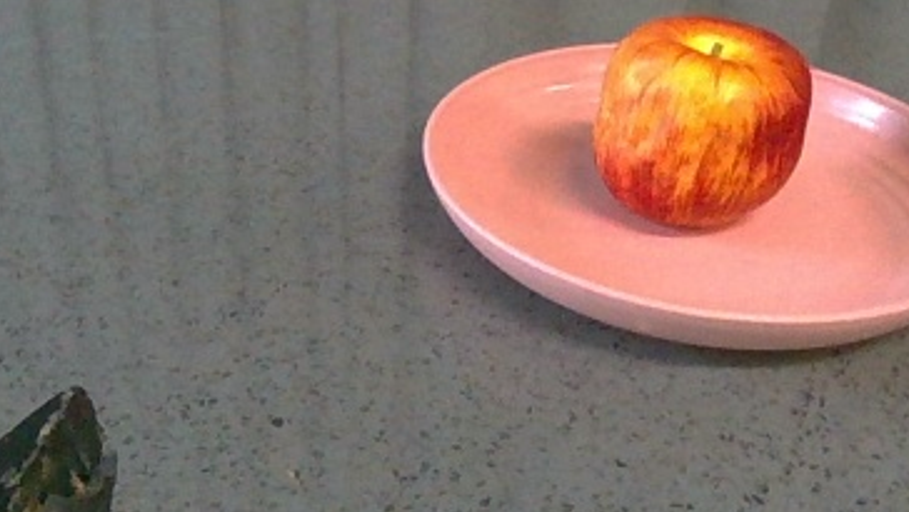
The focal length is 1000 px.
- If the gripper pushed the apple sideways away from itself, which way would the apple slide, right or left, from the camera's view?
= right
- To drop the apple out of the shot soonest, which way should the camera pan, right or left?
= left
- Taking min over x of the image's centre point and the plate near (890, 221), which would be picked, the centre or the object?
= the centre
